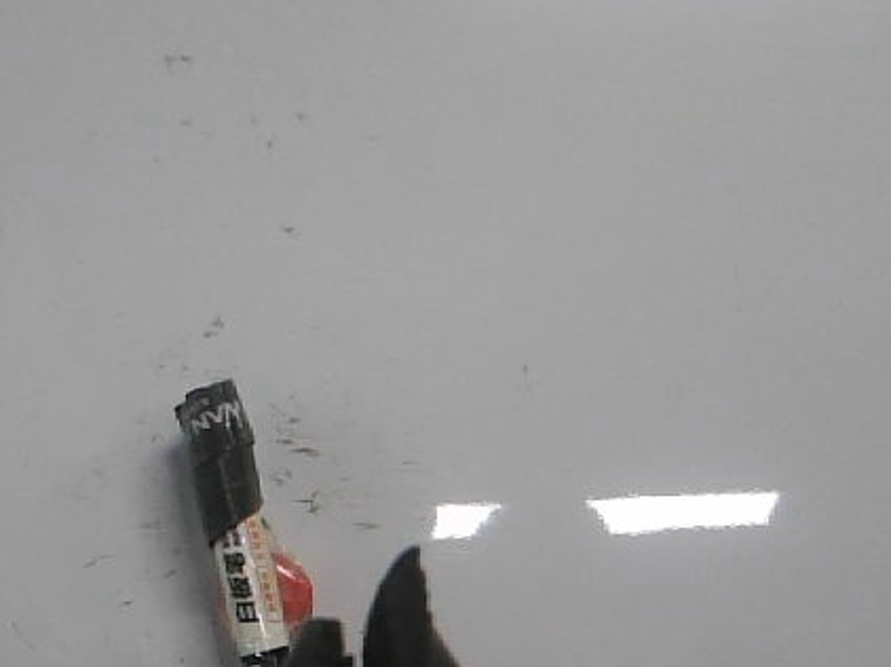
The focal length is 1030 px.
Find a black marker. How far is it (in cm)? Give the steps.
Pixel: (212, 416)
Endpoints: (211, 549), (268, 535)
Apparent size = √((268 - 211)² + (549 - 535)²) = 59 px
Physical size ≈ 1.7 cm
Depth = focal length · physical size / apparent size = 1030 · 1.7 / 59 = 29.7 cm
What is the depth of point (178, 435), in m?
0.336
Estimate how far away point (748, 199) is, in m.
0.347
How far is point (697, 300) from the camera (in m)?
0.343
